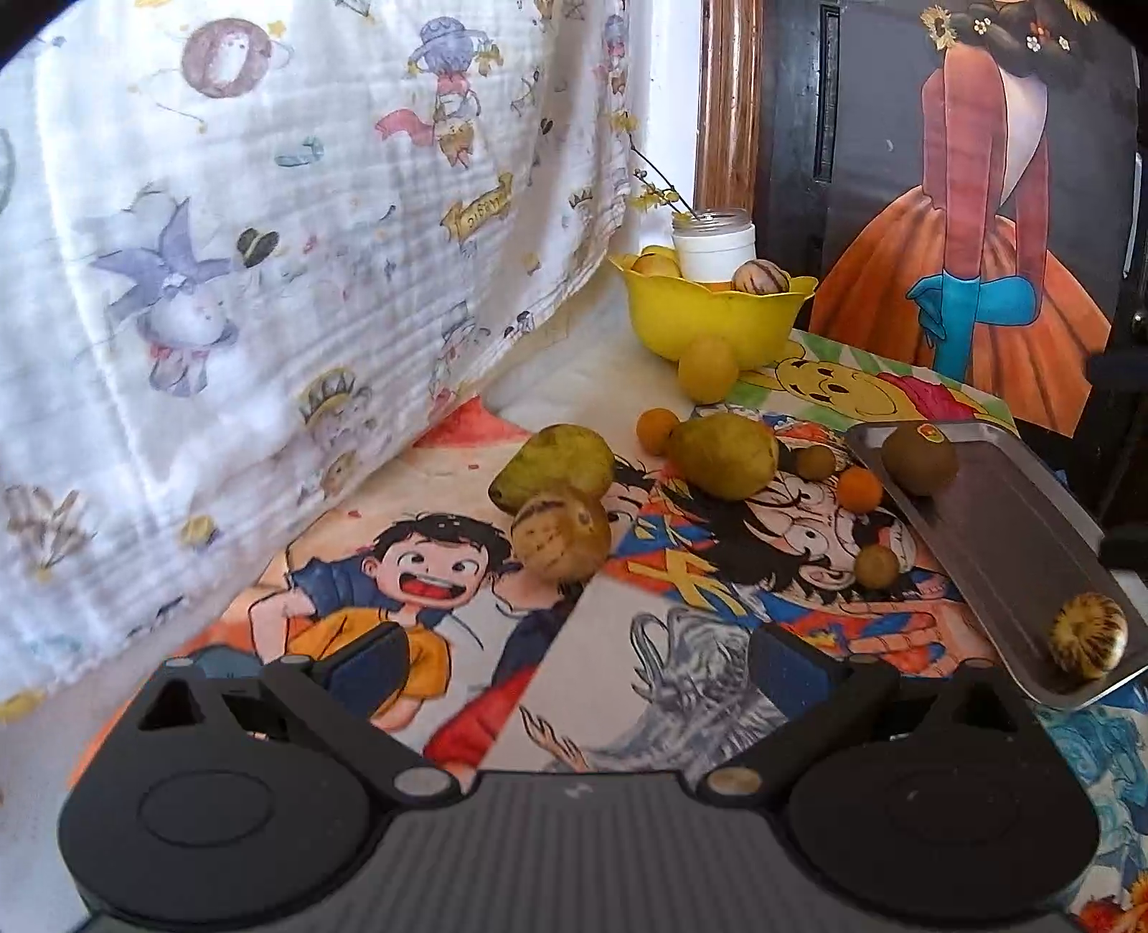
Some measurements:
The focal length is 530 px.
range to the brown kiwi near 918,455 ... 329 mm
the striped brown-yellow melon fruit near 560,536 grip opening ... 48 mm
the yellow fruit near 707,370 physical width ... 51 mm
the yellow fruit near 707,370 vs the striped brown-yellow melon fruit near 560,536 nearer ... the striped brown-yellow melon fruit
